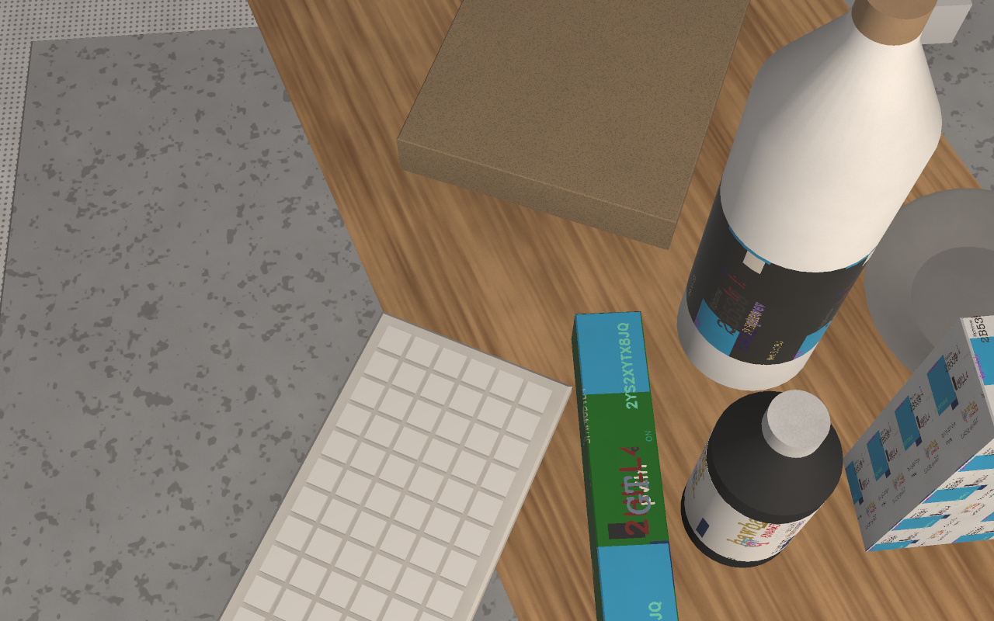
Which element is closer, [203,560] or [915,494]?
[915,494]

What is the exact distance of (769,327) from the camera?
638 mm

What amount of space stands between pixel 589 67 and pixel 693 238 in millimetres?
138

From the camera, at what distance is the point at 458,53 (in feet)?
2.591

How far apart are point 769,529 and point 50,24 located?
5.493 ft

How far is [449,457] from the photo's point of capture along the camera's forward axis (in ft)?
2.227

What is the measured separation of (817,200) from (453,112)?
0.312 meters

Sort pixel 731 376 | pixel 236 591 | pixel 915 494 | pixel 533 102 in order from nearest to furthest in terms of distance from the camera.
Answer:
pixel 915 494 < pixel 236 591 < pixel 731 376 < pixel 533 102

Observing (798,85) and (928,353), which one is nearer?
(798,85)

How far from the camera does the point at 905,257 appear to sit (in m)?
0.751

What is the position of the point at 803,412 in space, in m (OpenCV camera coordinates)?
(0.147, 0.049, 0.548)

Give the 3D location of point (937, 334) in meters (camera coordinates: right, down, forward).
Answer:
(0.282, 0.015, 0.732)

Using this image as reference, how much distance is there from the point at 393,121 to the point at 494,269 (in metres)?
0.139

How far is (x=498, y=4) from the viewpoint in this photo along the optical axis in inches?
31.89

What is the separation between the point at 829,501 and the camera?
686 millimetres

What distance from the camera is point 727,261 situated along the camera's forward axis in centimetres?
61.2

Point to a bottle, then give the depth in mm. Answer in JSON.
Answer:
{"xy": [761, 477], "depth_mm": 566}

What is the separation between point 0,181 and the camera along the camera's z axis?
5.757 ft
